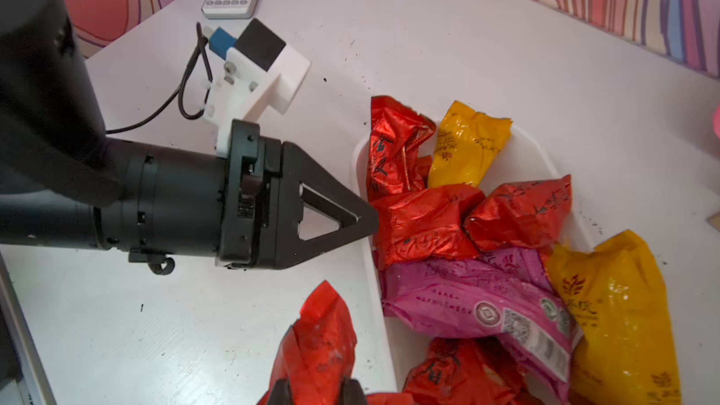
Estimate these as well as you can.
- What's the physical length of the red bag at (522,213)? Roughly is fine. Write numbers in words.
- seven centimetres
